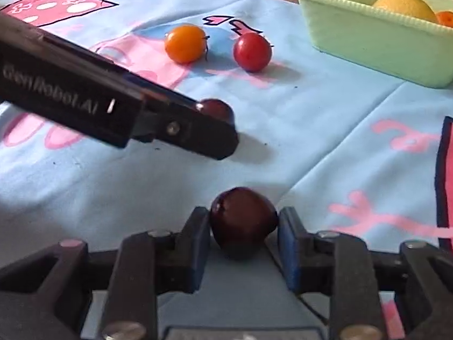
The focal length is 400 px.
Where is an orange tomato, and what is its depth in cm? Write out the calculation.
Pixel: (187, 40)
Edge pixels: (164, 44), (206, 44)
Apparent size = 206 - 164 = 42 px
Actual size ~ 3.3 cm
Depth = focal length * actual size / apparent size = 400 * 3.3 / 42 = 31.4 cm
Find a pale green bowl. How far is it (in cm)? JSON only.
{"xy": [414, 49], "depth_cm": 28.1}
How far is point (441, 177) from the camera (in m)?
0.194
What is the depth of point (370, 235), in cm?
16.3
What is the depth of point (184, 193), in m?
0.189
